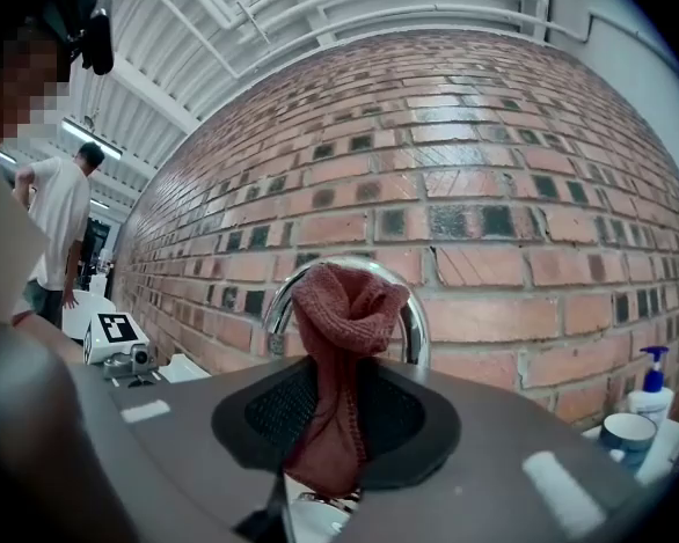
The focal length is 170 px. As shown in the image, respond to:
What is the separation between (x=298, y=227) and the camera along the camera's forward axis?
0.289m

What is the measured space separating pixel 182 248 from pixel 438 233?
697 mm

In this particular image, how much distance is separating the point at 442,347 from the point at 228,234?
45.4 cm

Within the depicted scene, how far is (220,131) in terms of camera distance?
2.279ft

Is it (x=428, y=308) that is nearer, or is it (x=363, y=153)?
(x=428, y=308)

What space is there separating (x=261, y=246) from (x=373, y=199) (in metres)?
0.217

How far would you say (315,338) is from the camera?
0.313 feet

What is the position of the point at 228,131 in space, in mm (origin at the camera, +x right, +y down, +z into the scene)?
(-535, -675, 623)

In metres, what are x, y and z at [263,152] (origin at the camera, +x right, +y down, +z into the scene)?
(-0.212, -0.333, 0.410)

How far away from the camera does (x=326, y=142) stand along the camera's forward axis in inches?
12.81

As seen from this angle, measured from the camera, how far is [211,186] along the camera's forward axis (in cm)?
48.6

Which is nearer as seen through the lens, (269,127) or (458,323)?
(458,323)

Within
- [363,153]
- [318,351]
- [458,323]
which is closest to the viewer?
[318,351]

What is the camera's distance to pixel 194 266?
399mm

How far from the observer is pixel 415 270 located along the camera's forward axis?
0.207 meters

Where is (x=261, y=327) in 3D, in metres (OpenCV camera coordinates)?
(-0.129, 0.092, 0.268)

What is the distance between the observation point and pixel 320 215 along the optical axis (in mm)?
278

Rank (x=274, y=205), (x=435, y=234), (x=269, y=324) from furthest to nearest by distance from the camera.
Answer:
(x=274, y=205), (x=435, y=234), (x=269, y=324)

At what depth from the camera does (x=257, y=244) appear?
12.43 inches

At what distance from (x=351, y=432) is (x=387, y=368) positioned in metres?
0.054

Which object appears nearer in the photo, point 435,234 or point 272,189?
point 435,234

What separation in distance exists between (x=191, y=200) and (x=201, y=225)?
230 mm
